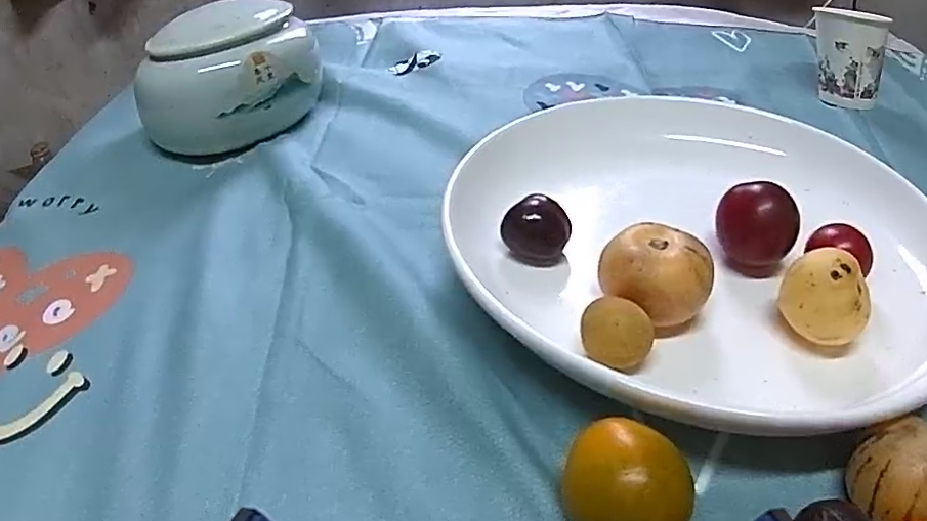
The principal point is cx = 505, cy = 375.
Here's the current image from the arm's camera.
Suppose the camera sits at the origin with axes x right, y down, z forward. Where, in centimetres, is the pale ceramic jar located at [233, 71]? (-17.2, -16.7, 34.1)
